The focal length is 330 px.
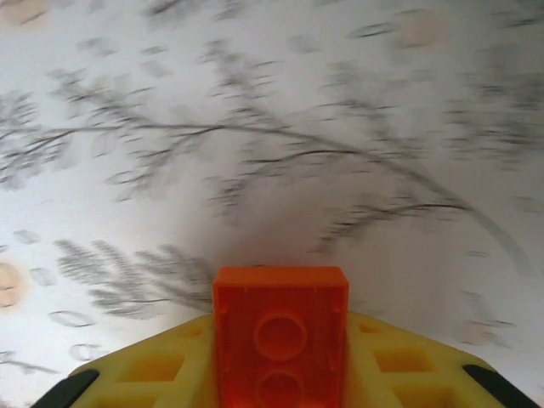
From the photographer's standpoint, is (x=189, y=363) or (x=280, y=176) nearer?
(x=189, y=363)

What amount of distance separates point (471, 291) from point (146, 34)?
0.115m

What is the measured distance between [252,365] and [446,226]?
0.065 m

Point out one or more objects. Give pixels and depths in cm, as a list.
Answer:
- red-orange brick (280, 327): 8.1 cm

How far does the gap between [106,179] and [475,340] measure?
11.9 centimetres

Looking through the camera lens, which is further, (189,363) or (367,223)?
(367,223)

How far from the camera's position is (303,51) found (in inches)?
3.30

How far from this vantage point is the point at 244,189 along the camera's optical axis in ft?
0.297

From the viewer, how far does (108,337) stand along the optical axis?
98 millimetres

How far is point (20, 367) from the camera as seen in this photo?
99 millimetres

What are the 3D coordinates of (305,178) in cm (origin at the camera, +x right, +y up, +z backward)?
(0.8, 0.7, -9.0)

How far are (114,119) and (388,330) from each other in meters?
0.087

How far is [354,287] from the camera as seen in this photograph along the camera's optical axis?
0.319 feet

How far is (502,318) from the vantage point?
0.100 meters

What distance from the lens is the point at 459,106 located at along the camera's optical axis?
3.45 inches

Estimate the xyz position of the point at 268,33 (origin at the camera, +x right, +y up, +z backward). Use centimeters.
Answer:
(-0.2, 4.3, -8.3)

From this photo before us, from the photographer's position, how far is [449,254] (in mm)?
96
